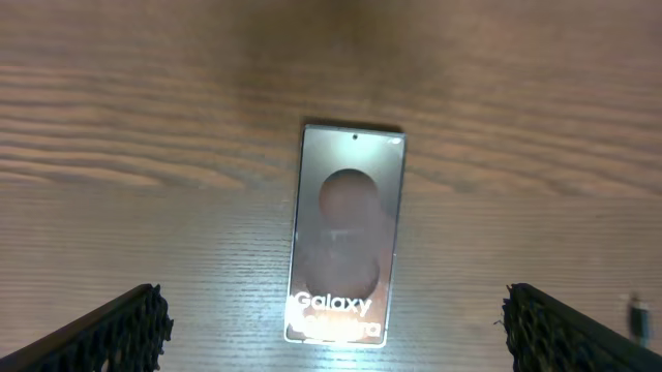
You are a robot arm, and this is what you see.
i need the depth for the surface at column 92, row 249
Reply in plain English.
It's 0.24m away.

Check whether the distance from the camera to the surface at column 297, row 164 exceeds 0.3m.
no

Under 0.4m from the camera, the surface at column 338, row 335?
yes

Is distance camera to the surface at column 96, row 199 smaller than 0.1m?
no

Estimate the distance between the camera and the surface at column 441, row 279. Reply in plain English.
That's 0.27m.

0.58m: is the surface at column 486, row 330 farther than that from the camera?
no

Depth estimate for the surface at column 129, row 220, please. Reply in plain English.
Close to 0.24m.

